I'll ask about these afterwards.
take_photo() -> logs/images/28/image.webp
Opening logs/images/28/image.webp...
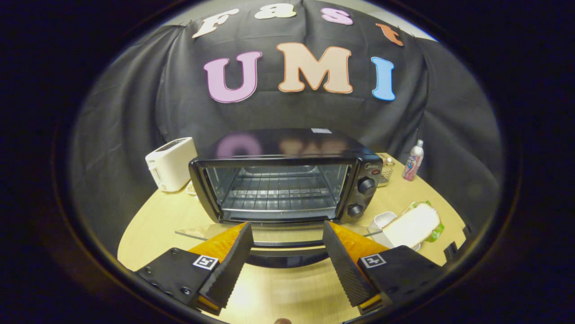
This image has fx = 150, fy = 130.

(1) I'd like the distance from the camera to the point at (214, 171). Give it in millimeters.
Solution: 245
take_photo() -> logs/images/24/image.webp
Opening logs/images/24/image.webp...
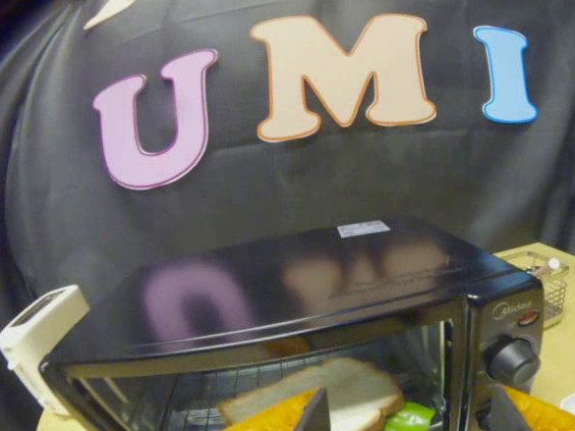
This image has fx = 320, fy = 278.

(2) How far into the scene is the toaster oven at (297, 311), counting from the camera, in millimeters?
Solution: 157
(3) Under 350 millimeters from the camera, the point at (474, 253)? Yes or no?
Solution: Yes.
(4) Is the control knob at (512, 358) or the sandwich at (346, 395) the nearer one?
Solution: control knob
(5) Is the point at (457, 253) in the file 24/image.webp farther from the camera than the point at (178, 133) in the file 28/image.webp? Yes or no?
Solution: No.
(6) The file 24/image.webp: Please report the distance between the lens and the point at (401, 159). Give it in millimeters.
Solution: 607
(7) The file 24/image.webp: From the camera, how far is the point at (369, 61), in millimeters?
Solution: 567
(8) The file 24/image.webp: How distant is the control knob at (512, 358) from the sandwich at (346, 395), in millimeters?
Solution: 107
